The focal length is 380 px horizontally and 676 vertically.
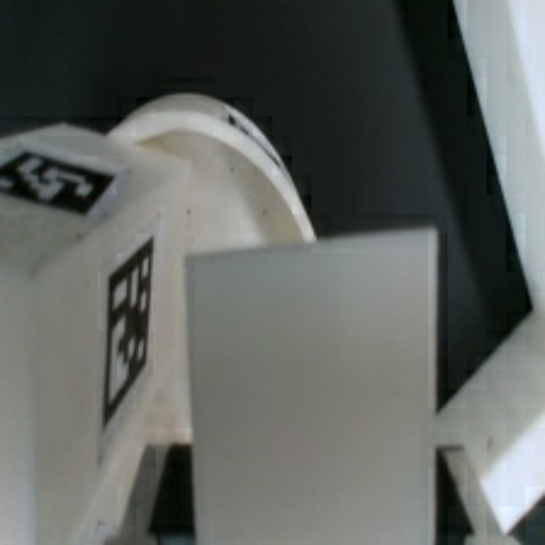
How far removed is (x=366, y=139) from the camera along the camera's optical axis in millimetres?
149

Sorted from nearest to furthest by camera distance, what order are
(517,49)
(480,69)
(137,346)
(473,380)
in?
1. (137,346)
2. (517,49)
3. (480,69)
4. (473,380)

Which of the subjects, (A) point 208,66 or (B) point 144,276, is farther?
(A) point 208,66

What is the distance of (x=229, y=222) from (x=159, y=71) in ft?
0.14

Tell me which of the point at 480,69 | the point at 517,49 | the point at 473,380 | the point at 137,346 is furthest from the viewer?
the point at 473,380

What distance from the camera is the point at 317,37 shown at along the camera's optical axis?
14.0 cm

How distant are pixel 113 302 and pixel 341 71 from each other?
3.78 inches

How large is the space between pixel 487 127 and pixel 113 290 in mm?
139

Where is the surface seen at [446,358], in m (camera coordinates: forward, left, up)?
(0.171, -0.076, -0.023)

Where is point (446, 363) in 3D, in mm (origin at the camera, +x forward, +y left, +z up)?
(172, -76, -24)

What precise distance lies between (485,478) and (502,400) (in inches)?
0.93

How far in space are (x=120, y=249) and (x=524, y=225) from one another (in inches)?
5.71

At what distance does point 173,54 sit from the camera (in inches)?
5.40

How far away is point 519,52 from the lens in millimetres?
118

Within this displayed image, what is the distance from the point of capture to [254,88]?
142mm

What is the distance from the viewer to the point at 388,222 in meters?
0.16

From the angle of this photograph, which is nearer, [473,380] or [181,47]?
[181,47]

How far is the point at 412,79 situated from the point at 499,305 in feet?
0.23

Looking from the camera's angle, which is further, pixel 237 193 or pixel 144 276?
pixel 237 193

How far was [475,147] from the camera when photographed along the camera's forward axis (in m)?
0.15

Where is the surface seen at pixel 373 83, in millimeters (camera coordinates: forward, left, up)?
(146, -37, 39)

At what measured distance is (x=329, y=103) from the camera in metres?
0.14

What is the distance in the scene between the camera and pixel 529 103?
4.80 inches
